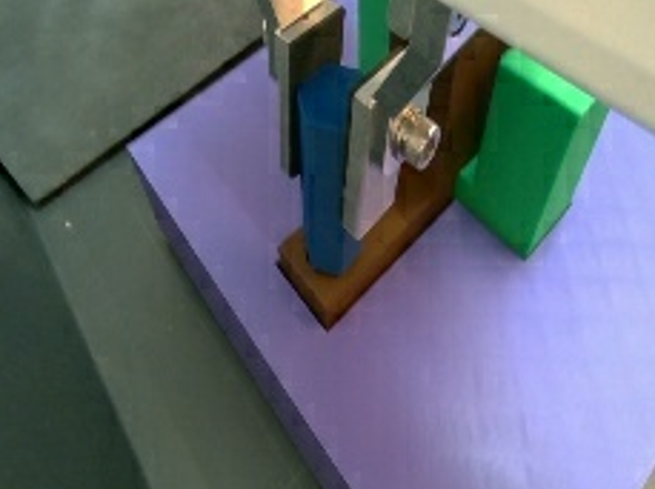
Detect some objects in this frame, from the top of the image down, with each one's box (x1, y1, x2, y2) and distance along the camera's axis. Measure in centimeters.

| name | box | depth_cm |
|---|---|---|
| brown wooden block | [280, 31, 506, 329] | 15.9 |
| green block | [455, 49, 606, 257] | 14.7 |

